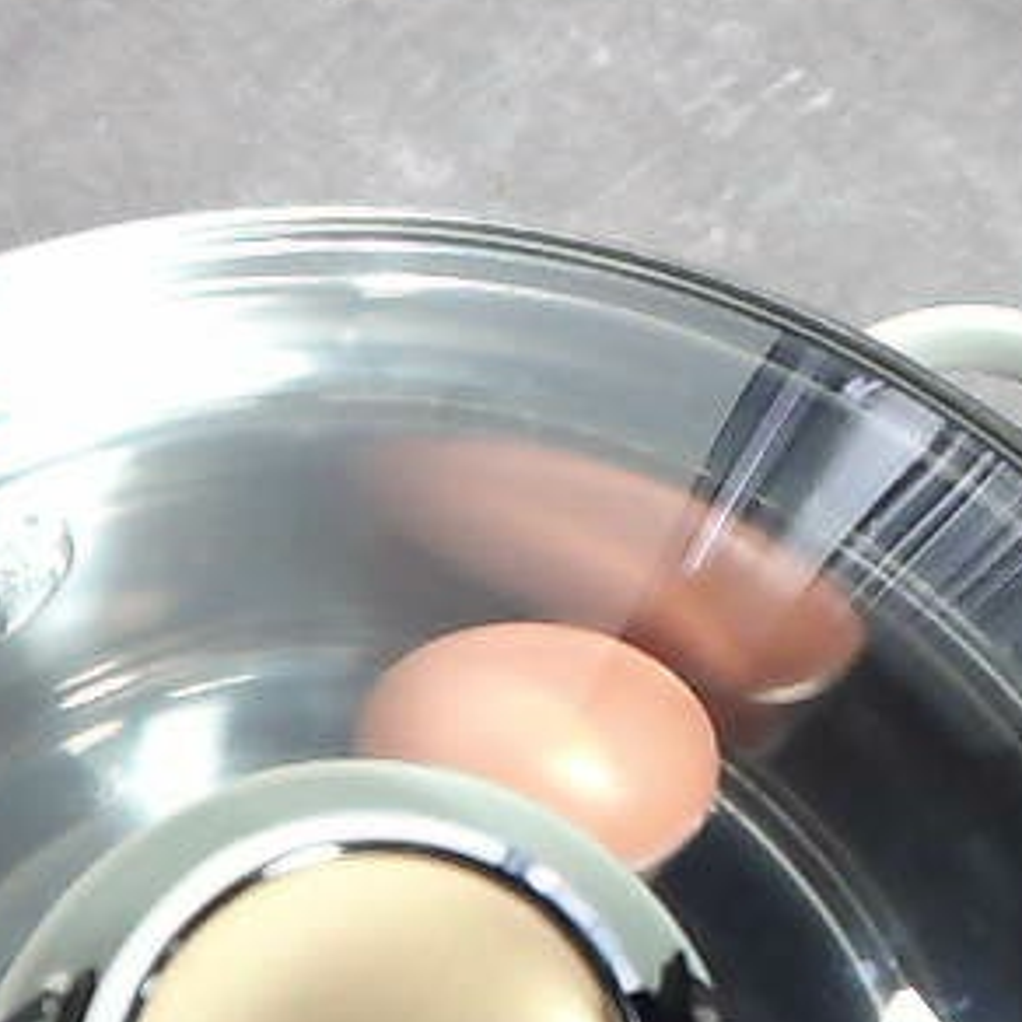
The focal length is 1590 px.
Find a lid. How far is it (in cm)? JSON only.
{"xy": [78, 537], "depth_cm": 20.4}
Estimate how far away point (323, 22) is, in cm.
39.8
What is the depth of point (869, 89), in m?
0.397
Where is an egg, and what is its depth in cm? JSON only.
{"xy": [551, 712], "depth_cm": 19.7}
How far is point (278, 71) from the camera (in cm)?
39.2
